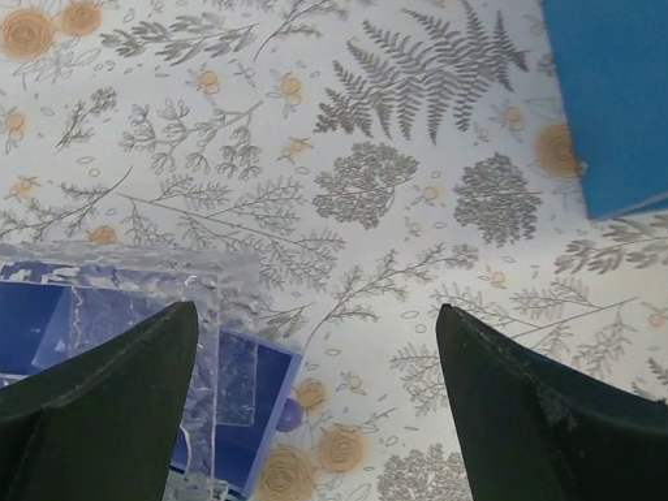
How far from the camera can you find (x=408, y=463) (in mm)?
324

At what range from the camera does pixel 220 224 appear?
1.124ft

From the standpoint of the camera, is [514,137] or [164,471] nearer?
[164,471]

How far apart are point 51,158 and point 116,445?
316mm

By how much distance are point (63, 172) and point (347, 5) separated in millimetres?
231

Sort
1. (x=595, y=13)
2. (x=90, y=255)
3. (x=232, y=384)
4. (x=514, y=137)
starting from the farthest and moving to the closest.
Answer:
(x=514, y=137) > (x=595, y=13) > (x=232, y=384) > (x=90, y=255)

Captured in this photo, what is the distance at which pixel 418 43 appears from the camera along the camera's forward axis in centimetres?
36.2

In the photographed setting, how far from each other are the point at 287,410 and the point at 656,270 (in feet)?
0.856

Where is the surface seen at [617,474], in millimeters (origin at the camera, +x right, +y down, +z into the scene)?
(34, 27, 60)

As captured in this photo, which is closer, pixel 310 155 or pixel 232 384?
pixel 232 384

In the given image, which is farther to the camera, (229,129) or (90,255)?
(229,129)

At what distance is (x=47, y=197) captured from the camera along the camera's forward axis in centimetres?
34.3

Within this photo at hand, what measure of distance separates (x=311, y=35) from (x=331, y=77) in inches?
1.35

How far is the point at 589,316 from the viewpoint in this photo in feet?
1.111

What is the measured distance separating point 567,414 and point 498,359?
0.027 metres

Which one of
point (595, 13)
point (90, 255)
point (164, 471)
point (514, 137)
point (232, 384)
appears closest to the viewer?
point (164, 471)

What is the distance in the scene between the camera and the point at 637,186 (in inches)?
11.52

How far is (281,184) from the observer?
0.347m

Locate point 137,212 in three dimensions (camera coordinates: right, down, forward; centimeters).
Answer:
(-13.3, -2.6, 34.2)

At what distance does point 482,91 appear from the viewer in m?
0.358

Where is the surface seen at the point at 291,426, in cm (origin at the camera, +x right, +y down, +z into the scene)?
(-2.4, 9.9, 28.7)

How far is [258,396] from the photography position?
0.889ft

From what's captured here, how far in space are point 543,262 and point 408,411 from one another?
0.134m
